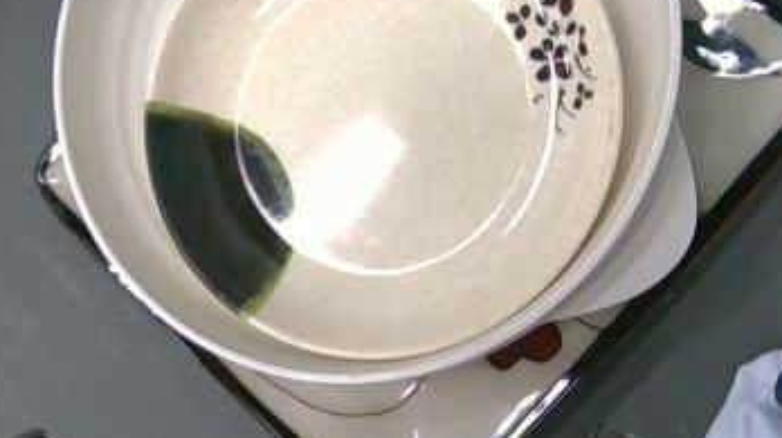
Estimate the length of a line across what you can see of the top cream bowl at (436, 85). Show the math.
True size ≈ 19.6 cm
Endpoints: (55, 85), (677, 85)
Apparent size = 677 - 55 = 622 px
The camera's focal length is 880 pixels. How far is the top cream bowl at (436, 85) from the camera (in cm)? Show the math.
Distance = focal length × true size / apparent size = 880 × 19.6 / 622 = 27.7 cm
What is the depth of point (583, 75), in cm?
26.4
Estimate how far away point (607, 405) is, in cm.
29.6
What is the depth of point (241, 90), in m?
0.29
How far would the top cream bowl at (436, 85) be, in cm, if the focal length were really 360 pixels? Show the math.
Distance = focal length × true size / apparent size = 360 × 19.6 / 622 = 11.3 cm
